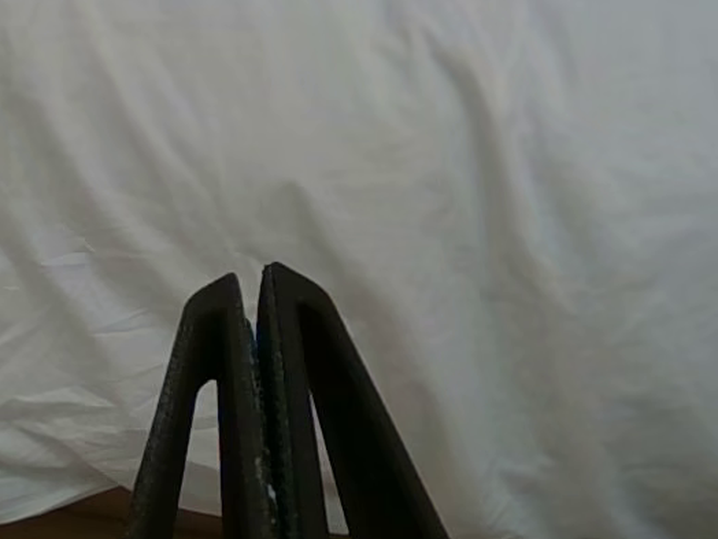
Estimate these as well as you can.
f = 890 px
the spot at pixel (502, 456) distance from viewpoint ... 0.561 m
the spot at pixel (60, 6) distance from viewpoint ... 0.514 m
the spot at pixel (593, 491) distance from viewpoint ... 0.558 m
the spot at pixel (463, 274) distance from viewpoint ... 0.518 m
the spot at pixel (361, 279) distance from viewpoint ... 0.509 m
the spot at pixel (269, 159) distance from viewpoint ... 0.501 m
